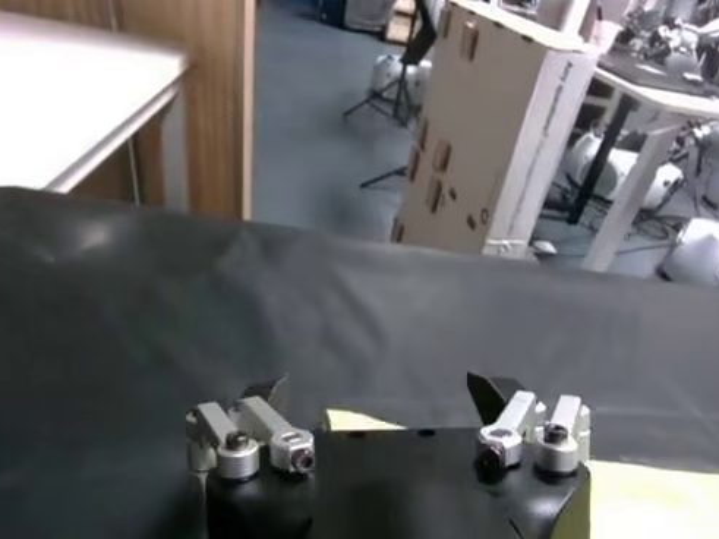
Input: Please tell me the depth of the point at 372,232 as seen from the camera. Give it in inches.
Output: 77.2 inches.
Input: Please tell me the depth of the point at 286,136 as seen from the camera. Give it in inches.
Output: 104.0 inches.
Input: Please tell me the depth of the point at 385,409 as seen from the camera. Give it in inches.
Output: 10.4 inches.
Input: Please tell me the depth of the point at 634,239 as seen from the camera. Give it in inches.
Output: 89.0 inches.
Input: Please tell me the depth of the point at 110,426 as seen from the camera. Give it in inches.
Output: 9.0 inches.
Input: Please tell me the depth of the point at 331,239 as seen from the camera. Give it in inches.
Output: 15.5 inches.
